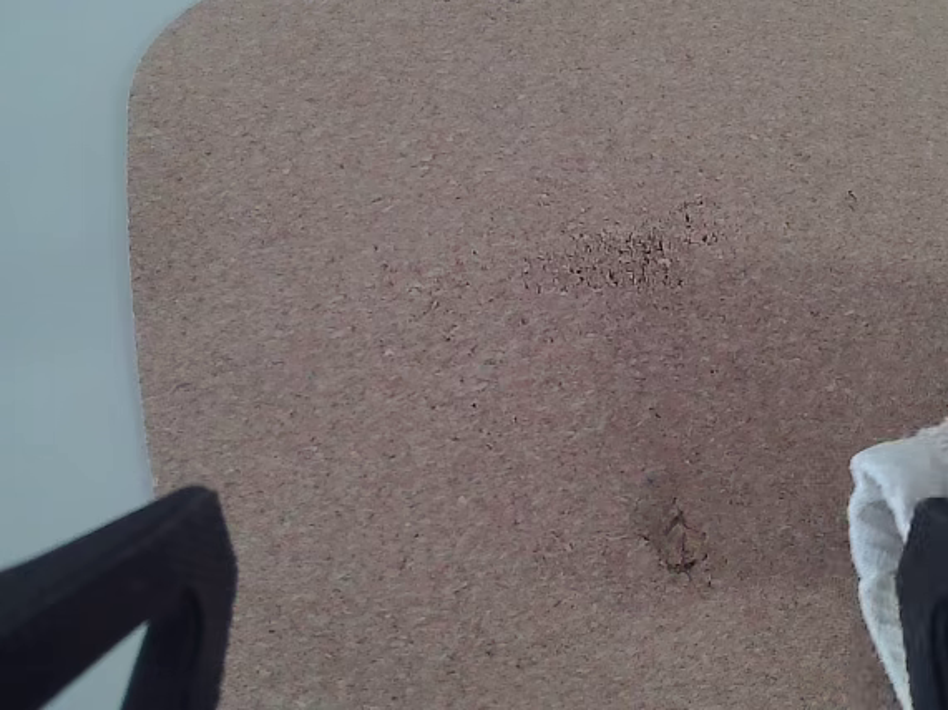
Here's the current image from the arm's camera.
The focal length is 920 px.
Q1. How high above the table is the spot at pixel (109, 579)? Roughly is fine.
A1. about 0.14 m

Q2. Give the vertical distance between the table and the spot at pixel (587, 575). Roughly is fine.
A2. about 0.00 m

